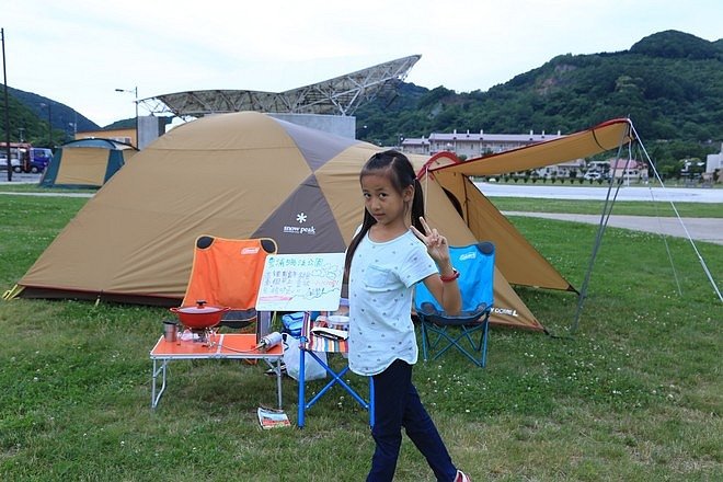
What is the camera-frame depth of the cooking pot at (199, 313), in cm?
378.8
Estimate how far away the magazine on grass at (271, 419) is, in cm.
345.8
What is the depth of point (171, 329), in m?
3.781
